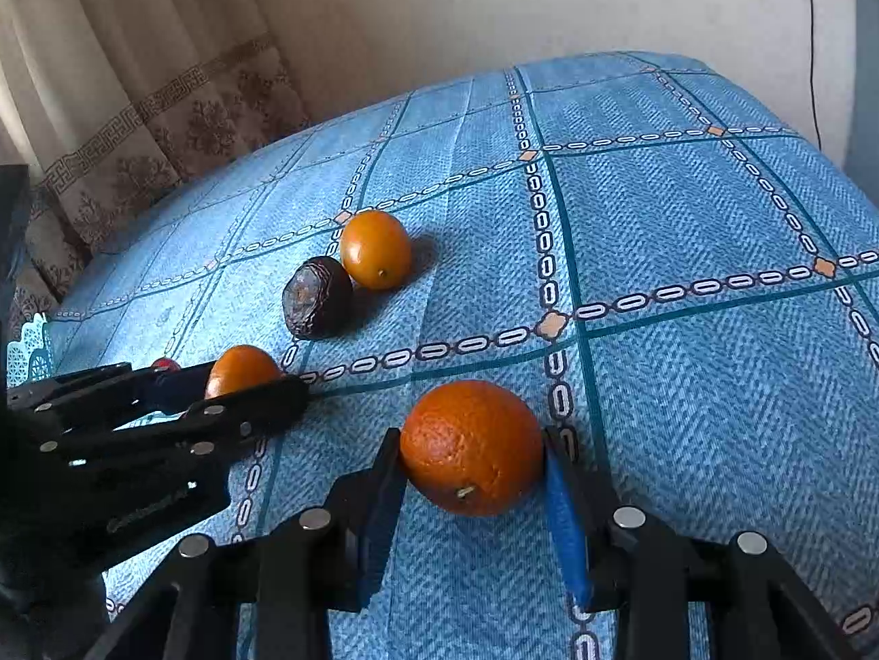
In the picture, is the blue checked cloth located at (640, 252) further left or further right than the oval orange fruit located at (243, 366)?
right
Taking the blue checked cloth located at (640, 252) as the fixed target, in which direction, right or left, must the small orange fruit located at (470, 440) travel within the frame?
right
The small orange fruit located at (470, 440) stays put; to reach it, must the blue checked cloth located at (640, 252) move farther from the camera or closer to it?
closer
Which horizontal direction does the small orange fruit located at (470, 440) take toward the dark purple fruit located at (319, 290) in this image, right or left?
left
